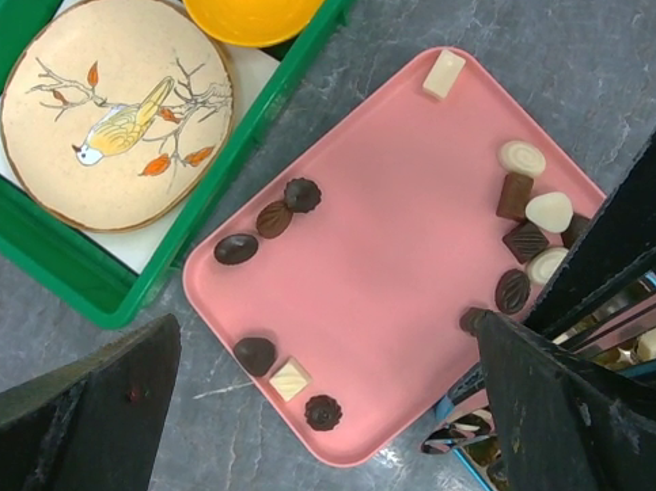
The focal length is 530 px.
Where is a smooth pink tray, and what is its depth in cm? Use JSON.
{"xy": [361, 290], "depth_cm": 43.6}
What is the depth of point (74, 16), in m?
0.442
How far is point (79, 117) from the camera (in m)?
0.449
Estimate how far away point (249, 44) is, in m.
0.409
